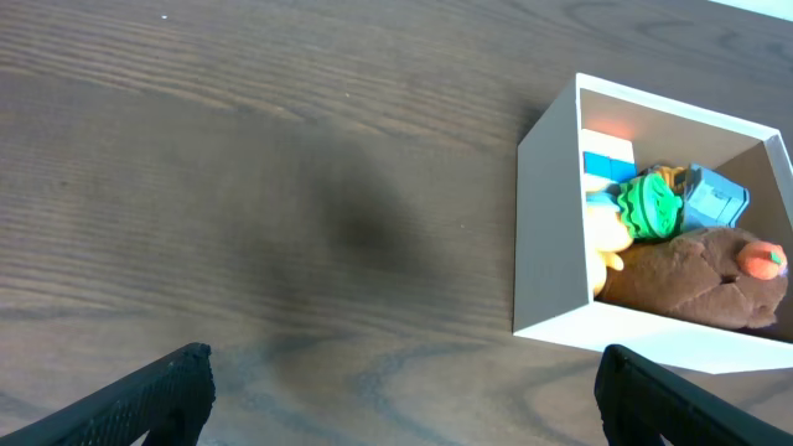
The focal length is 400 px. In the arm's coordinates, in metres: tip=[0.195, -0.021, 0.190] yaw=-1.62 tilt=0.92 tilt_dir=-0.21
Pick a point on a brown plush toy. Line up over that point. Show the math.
Brown plush toy: at (682, 280)
Going straight down, the gripper lands at: (333, 399)
Gap right in the image ≈ 0.217 m
Gap up in the image ≈ 0.073 m
Image right, in the arm's axes = (cos(yaw), sin(yaw)) = (cos(-1.62), sin(-1.62)) = (-0.049, -0.999)
Image up, in the arm's axes = (-sin(yaw), cos(yaw)) = (0.999, -0.049)
Move = gap right * image right + gap up * image up = 0.217 * (-0.049, -0.999) + 0.073 * (0.999, -0.049) = (0.062, -0.220) m
Goal = tip + move = (0.195, -0.021) + (0.062, -0.220) = (0.257, -0.241) m
Distance to move = sqrt(0.062^2 + (-0.220)^2) = 0.229 m
Lined up already (within 0.02 m)? 0.229 >= 0.02, so no
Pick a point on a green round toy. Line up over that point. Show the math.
Green round toy: at (651, 205)
Going straight down, the gripper lands at: (333, 399)
Gap right in the image ≈ 0.224 m
Gap up in the image ≈ 0.137 m
Image right, in the arm's axes = (cos(yaw), sin(yaw)) = (cos(-1.62), sin(-1.62)) = (-0.049, -0.999)
Image up, in the arm's axes = (-sin(yaw), cos(yaw)) = (0.999, -0.049)
Move = gap right * image right + gap up * image up = 0.224 * (-0.049, -0.999) + 0.137 * (0.999, -0.049) = (0.126, -0.230) m
Goal = tip + move = (0.195, -0.021) + (0.126, -0.230) = (0.321, -0.251) m
Distance to move = sqrt(0.126^2 + (-0.230)^2) = 0.262 m
Lined up already (within 0.02 m)? 0.262 >= 0.02, so no
